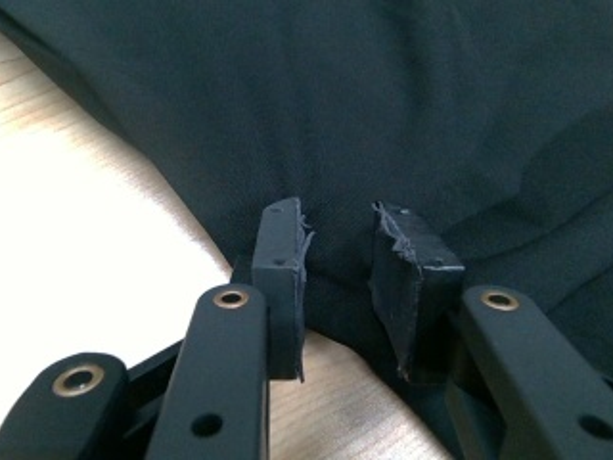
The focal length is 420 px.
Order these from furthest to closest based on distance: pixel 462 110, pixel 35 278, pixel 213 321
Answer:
pixel 462 110, pixel 35 278, pixel 213 321

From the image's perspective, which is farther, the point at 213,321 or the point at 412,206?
the point at 412,206

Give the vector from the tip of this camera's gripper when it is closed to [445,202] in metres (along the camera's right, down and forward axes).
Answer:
(0.031, -0.014, 0.003)

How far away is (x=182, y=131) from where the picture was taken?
3.92 inches

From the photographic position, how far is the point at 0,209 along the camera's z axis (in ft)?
0.328

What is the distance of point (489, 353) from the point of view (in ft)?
0.200

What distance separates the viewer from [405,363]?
7.9cm

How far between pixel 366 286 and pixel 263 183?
0.035 m

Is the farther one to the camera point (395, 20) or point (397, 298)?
point (395, 20)

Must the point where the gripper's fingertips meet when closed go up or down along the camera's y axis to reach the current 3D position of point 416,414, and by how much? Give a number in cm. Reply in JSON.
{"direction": "down", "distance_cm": 3.7}

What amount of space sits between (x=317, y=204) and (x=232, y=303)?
42mm

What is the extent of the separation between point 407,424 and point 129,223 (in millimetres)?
85

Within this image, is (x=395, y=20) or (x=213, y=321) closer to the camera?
(x=213, y=321)

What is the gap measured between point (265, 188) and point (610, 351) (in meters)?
0.104

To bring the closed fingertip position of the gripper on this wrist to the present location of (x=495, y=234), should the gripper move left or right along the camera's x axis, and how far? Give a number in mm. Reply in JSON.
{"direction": "right", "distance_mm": 45}

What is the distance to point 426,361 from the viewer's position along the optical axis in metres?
0.078

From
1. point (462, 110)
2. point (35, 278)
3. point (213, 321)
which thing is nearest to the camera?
point (213, 321)

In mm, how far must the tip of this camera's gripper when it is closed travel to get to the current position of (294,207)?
25

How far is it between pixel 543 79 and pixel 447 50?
0.046 meters

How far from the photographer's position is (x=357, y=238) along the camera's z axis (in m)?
0.103

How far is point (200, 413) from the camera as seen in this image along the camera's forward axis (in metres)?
0.049

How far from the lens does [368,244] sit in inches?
4.05

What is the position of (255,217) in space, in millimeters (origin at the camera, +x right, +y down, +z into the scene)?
(-12, -3, 99)

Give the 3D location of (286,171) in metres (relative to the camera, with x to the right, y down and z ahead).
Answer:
(-0.005, -0.015, 0.104)

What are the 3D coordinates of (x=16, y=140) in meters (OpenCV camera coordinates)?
(-0.076, -0.023, 0.106)

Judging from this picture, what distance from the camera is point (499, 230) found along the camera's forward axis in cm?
11.8

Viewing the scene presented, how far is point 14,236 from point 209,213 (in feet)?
0.161
